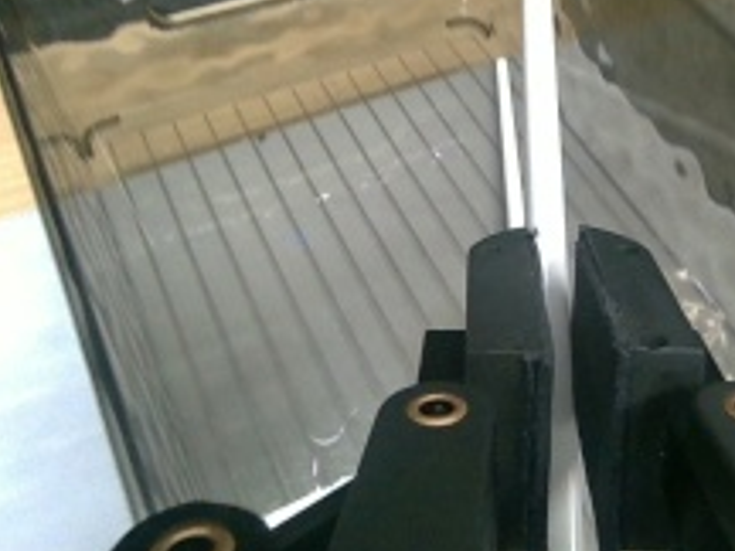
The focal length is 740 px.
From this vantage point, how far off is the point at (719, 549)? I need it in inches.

About 2.5in from the camera.

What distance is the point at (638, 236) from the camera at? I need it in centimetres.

Around 22.2cm.

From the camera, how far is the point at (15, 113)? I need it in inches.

It's about 6.1in away.

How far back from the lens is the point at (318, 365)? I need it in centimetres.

I'd say 20.6cm.

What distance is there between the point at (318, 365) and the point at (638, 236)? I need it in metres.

Estimated: 0.105m.

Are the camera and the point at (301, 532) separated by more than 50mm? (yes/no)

Yes

